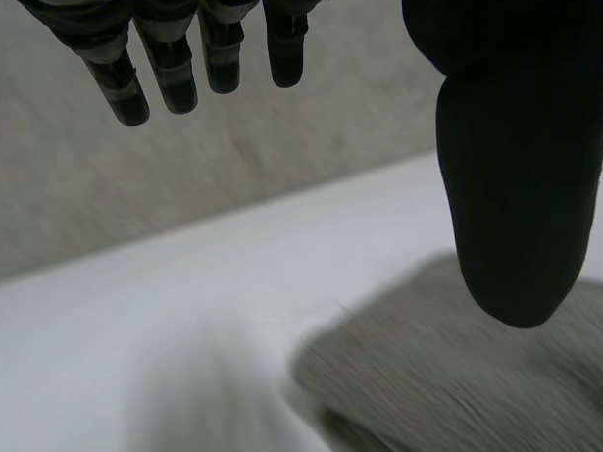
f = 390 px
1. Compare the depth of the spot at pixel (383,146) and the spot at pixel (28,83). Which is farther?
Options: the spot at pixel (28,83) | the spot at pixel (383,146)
the spot at pixel (383,146)
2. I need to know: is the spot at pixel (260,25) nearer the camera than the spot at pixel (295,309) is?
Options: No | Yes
No
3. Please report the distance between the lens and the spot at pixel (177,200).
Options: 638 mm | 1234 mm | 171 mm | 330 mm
638 mm
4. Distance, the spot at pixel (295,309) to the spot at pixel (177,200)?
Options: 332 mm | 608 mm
332 mm
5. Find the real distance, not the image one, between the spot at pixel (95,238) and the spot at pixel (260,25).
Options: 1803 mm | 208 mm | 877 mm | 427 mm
427 mm
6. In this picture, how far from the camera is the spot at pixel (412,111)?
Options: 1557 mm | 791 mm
791 mm
